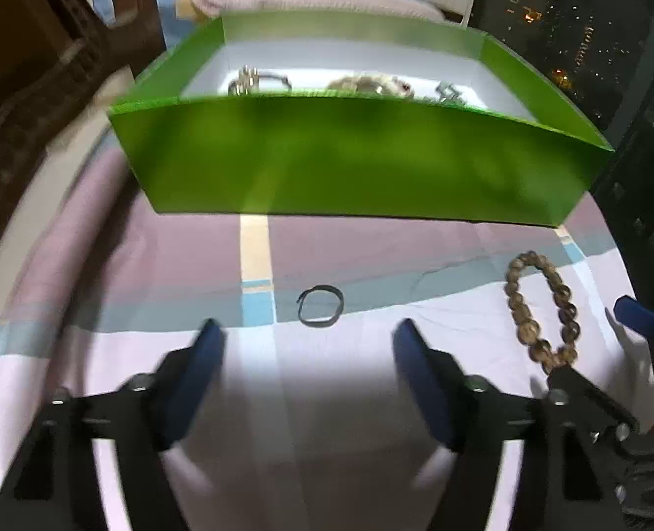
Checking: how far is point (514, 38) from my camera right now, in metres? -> I'd estimate 0.652 m.
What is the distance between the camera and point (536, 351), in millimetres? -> It's about 122 mm away.
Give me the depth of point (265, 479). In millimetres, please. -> It's about 93 mm away.
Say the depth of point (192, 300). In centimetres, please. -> Approximately 13.1 cm.
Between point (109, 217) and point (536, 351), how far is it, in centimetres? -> About 25.0 cm.
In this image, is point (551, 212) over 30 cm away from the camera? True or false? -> false
